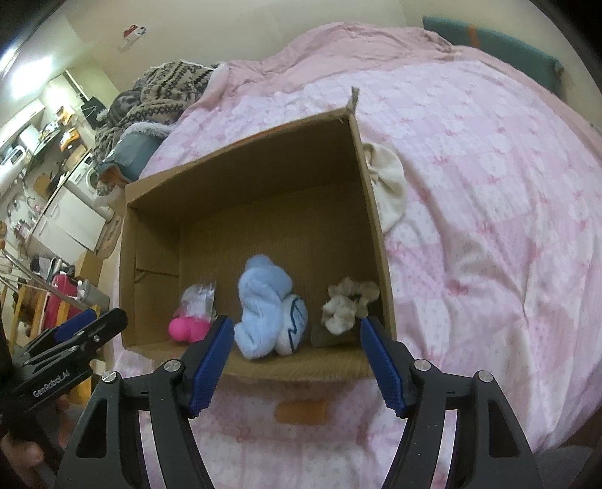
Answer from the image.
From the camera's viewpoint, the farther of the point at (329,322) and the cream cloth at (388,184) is the cream cloth at (388,184).
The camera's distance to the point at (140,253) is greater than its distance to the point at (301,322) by 1.8 in.
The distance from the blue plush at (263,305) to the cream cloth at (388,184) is 8.3 in.
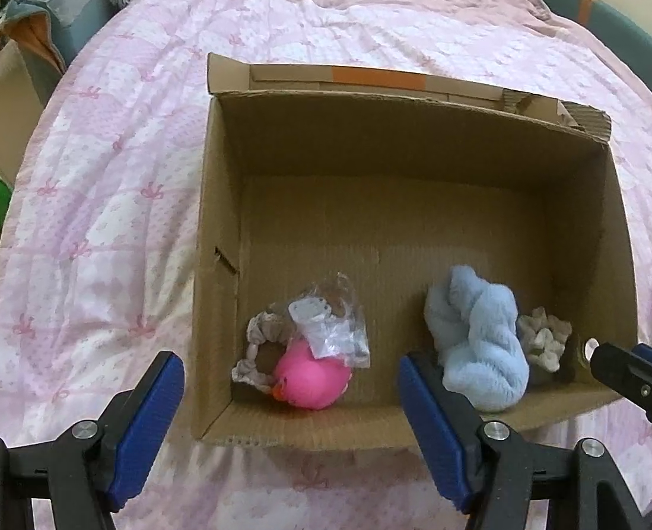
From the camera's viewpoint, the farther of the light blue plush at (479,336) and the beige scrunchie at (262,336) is the beige scrunchie.
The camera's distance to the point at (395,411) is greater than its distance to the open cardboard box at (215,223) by 1.6 in.
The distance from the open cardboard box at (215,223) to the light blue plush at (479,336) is 6.7 in.
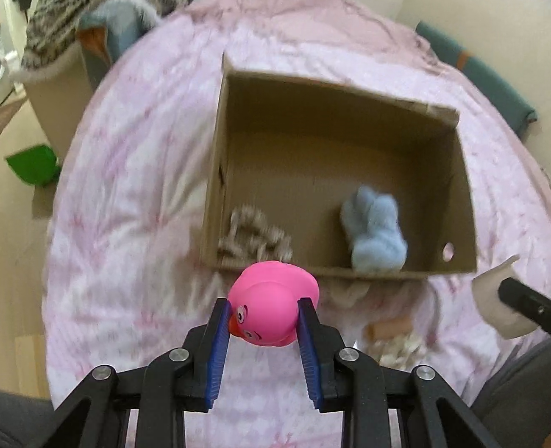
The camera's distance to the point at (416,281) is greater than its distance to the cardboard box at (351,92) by 2.2 in.
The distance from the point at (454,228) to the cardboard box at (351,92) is 7.8 in.
